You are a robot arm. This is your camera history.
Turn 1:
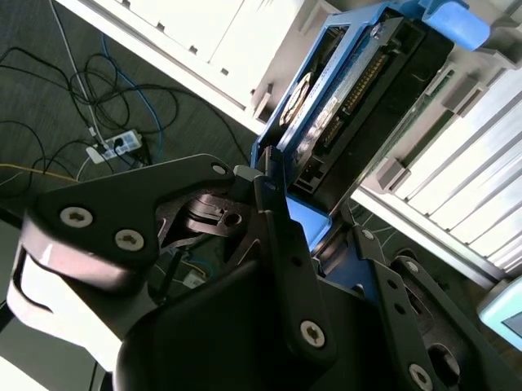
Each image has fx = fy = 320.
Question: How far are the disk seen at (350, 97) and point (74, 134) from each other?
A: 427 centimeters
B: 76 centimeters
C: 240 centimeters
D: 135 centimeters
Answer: D

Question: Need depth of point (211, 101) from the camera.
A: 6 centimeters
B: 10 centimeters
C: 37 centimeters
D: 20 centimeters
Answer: C

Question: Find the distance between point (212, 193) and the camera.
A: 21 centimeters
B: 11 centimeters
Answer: B

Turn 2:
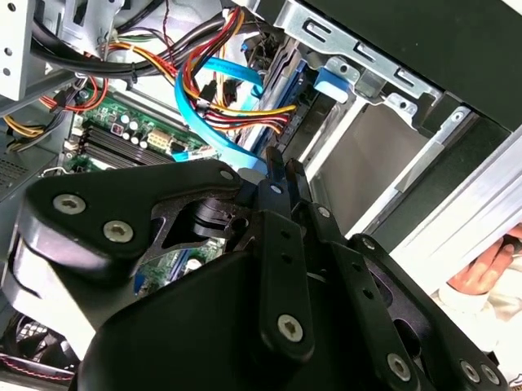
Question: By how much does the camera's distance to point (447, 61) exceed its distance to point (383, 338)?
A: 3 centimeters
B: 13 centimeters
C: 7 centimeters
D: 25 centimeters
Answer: C

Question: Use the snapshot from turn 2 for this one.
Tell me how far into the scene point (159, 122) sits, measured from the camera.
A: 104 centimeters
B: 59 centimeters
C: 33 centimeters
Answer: C

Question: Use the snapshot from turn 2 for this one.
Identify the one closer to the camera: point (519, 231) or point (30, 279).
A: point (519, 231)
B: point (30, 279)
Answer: B

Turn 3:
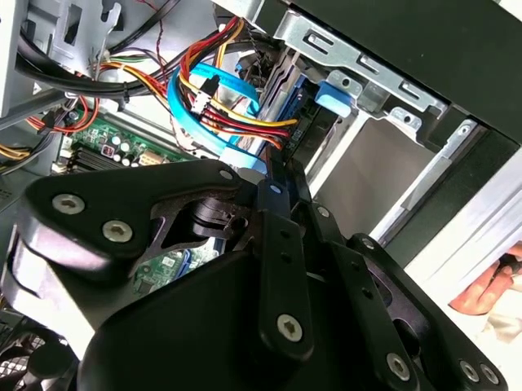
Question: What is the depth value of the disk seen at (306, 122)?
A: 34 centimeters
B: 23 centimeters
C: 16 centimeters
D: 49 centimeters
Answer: C

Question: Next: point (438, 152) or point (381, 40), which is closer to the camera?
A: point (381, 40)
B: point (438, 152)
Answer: A

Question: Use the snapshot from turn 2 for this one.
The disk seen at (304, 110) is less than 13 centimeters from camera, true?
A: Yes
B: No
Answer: B

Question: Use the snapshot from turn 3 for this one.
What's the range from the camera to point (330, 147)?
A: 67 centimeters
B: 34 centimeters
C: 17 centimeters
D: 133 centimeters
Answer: C

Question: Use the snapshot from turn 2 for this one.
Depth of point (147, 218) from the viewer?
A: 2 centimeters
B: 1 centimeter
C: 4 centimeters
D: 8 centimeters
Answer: D

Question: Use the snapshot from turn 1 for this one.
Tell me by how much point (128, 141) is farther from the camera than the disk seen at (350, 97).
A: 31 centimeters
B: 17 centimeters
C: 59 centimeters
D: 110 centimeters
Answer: D

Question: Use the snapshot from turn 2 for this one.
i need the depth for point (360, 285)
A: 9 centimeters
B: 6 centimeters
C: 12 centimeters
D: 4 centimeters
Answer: A

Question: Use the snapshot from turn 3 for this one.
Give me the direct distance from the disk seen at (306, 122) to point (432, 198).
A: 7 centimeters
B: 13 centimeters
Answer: A

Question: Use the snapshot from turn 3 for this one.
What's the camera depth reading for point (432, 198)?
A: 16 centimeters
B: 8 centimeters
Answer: A

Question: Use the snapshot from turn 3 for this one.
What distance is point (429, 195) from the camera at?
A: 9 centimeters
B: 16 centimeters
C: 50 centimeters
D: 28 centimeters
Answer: B

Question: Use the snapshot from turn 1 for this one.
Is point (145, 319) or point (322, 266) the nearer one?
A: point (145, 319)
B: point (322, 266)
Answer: A

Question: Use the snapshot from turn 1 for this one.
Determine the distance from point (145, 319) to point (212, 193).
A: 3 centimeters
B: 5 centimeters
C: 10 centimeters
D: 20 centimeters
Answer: B

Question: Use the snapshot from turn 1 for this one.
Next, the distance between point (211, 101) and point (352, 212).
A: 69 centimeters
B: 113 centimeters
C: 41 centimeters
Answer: B

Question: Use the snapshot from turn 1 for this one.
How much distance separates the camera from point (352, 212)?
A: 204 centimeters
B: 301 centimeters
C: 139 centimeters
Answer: C

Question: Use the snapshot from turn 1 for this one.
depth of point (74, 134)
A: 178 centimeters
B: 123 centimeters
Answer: B

